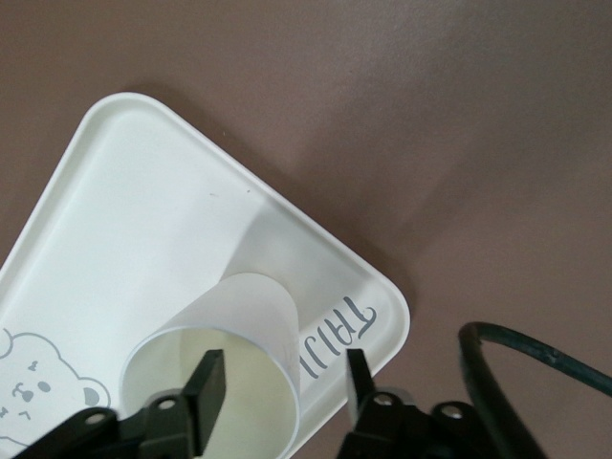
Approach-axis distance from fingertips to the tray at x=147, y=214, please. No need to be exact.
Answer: Around 6 cm.
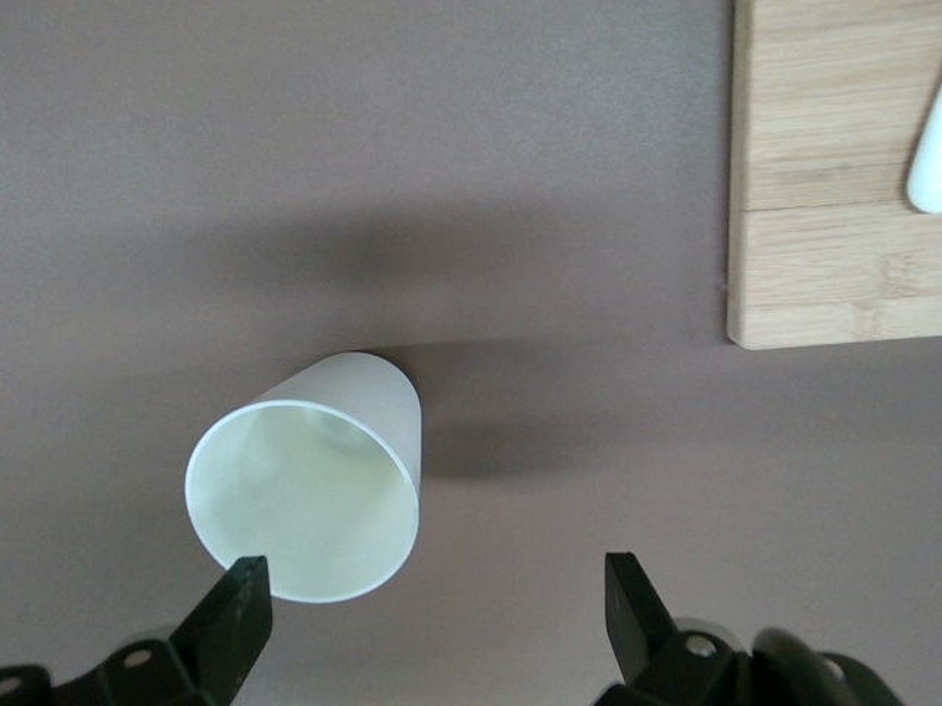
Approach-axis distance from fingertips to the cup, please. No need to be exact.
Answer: Around 8 cm.
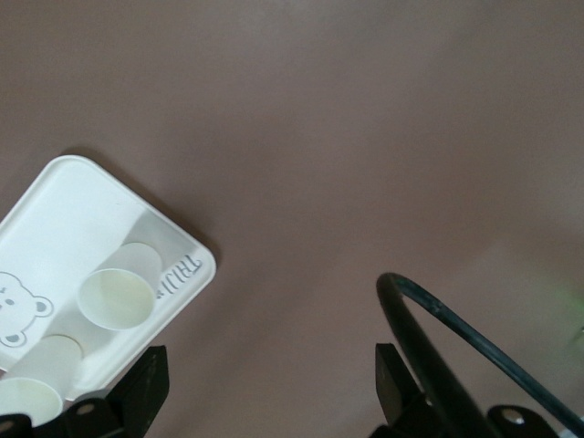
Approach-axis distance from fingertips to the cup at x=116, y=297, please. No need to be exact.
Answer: Around 20 cm.
